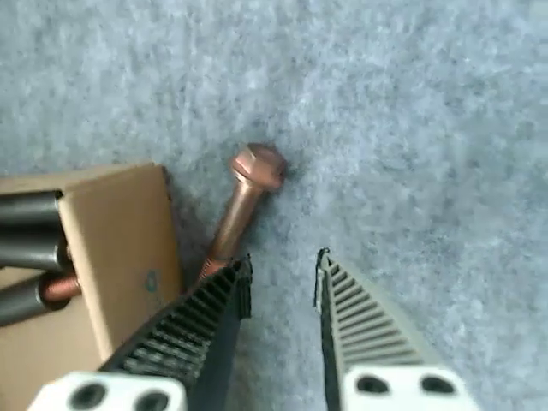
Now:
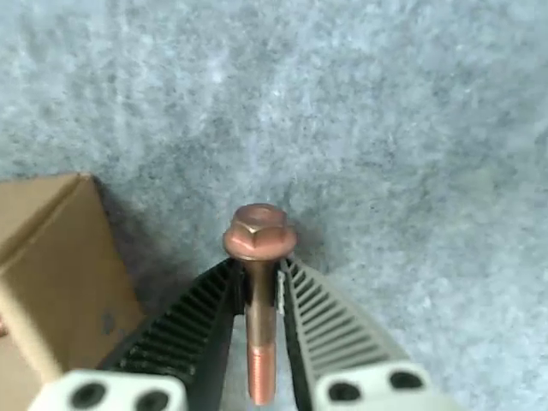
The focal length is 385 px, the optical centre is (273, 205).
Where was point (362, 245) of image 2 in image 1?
[388, 253]
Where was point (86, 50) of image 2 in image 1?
[167, 68]
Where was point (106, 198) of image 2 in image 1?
[170, 184]
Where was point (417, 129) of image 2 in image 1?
[432, 137]
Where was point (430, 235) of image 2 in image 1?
[461, 251]
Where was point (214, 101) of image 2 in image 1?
[254, 107]
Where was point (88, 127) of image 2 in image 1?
[164, 126]
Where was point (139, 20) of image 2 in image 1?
[204, 45]
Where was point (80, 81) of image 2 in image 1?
[161, 91]
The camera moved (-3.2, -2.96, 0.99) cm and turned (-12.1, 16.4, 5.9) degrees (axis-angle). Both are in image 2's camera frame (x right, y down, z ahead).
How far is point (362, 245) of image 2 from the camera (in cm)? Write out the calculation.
In image 1: (388, 253)
Lens distortion: small
With the camera's turn undone = (388, 253) rotated by (12.1, -16.4, -5.9) degrees = (274, 165)
Shift in x = 274 − 362 = -88 px
Pixels from centre = 274 − 273 = 1 px
Depth = (focal length × move right − pixels from centre × move ahead) / shift = (385 × (-3.2) − 1 × 0.99) / (-88) = (-1232 − 0.99) / (-88) = -1232.99 / (-88) = 14.0 cm
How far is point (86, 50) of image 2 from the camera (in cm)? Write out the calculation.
In image 1: (167, 68)
Lens distortion: small
With the camera's turn undone = (167, 68) rotated by (12.1, -16.4, -5.9) degrees = (-11, -41)
Shift in x = -11 − 86 = -97 px
Pixels from centre = -11 − 273 = -284 px
Depth = (focal length × move right − pixels from centre × move ahead) / shift = (385 × (-3.2) − (-284) × 0.99) / (-97) = (-1232 − (-281.16)) / (-97) = -950.84 / (-97) = 9.8 cm
